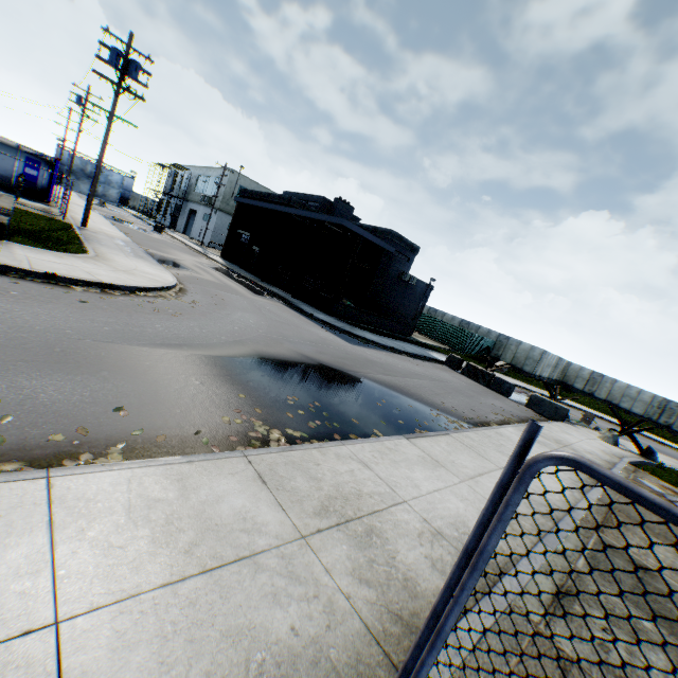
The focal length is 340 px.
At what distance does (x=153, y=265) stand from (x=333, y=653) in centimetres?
1618

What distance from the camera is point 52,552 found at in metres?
2.40

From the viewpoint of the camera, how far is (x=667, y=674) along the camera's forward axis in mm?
3512

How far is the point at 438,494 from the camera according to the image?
527cm

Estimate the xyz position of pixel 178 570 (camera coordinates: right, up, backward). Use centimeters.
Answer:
(-124, -179, -262)

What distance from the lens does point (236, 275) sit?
1019 inches

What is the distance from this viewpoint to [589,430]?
57.2 feet

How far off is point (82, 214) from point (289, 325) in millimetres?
20309

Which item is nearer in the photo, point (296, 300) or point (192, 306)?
point (192, 306)

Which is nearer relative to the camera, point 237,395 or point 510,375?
point 237,395

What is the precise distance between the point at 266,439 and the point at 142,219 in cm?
5510

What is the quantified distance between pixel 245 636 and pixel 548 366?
4385cm

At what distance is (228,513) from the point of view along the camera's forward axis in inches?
131

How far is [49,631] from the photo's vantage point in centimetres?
199

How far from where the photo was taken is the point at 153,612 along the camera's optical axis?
89.8 inches

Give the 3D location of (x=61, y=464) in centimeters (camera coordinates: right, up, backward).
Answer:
(-277, -126, -339)

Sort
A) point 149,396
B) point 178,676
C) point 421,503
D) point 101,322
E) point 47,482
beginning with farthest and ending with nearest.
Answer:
point 101,322 > point 149,396 > point 421,503 > point 47,482 > point 178,676

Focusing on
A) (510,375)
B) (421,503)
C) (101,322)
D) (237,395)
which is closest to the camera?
(421,503)

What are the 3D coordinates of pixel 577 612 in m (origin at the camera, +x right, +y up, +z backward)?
(2.74, -3.14, -3.89)

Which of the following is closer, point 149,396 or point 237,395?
point 149,396

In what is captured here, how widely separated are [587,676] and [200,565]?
365 cm

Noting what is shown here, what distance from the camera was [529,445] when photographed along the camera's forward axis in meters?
1.68

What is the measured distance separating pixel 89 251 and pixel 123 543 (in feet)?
44.9
